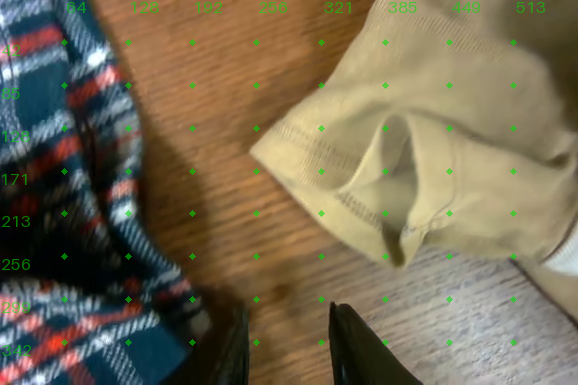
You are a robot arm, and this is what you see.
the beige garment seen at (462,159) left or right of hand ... right
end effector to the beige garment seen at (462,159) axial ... 10 millimeters
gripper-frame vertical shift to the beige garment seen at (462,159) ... up by 42 millimeters
